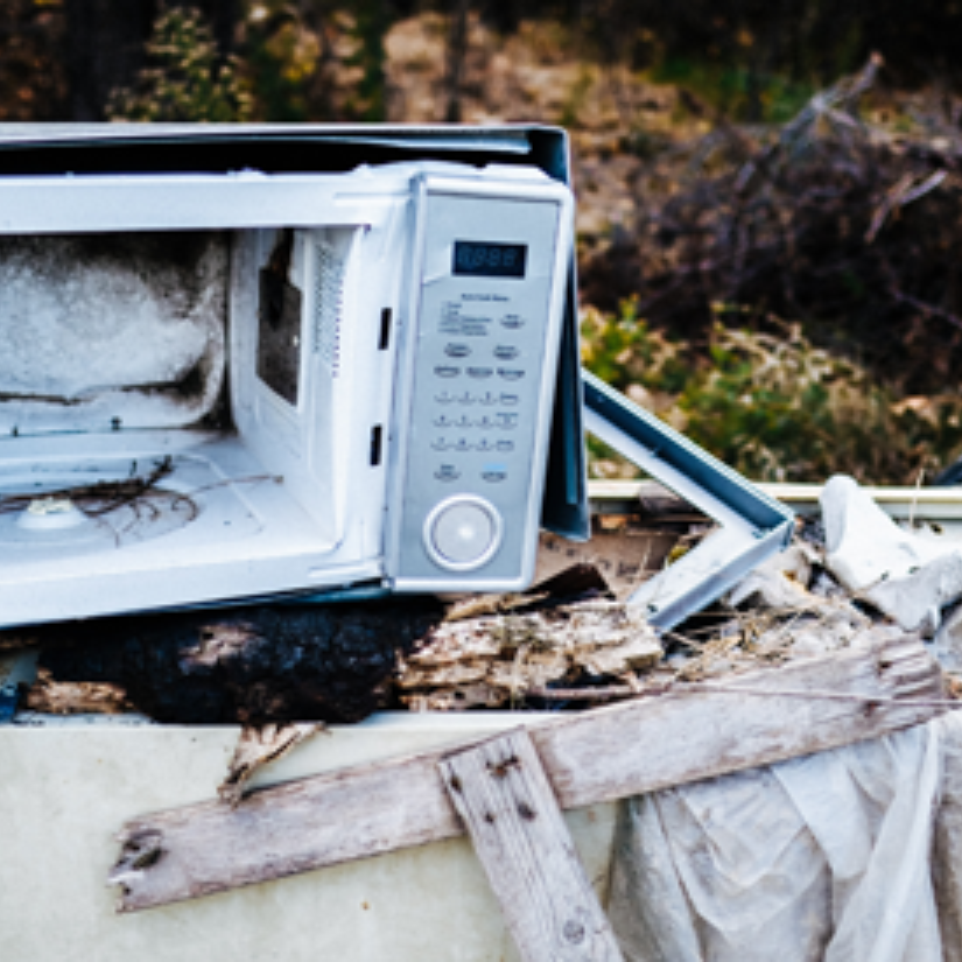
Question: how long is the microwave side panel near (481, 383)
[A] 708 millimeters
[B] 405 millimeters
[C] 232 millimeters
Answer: C

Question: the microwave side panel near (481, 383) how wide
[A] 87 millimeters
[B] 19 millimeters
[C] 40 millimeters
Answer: A

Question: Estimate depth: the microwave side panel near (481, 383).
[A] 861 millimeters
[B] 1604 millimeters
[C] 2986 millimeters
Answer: A

